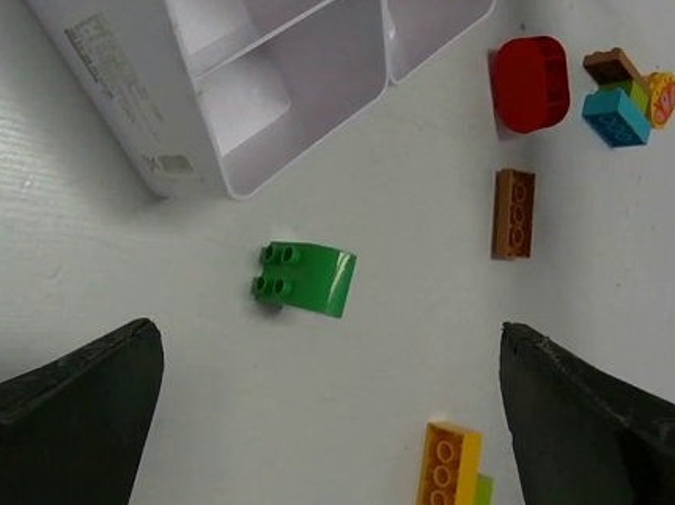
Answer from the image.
Operator: The brown lego near (x=513, y=186) would fall on which page of a book spread, right or left, if the image is printed as-is? Return JSON.
Robot: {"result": "right"}
Operator: Would the blue plastic brick near (x=611, y=112) get closer to the centre if the camera's view shifted left? Return JSON.
Robot: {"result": "no"}
Operator: Which way should the camera pan to push the blue plastic brick near (x=611, y=112) out of the frame as quickly as possible: left or right? Return JSON.
Robot: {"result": "left"}
Operator: Suppose the brown lego near (x=513, y=186) gets bumped leftward in the photo. Does that move it toward the centre? Return JSON.
Robot: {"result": "yes"}
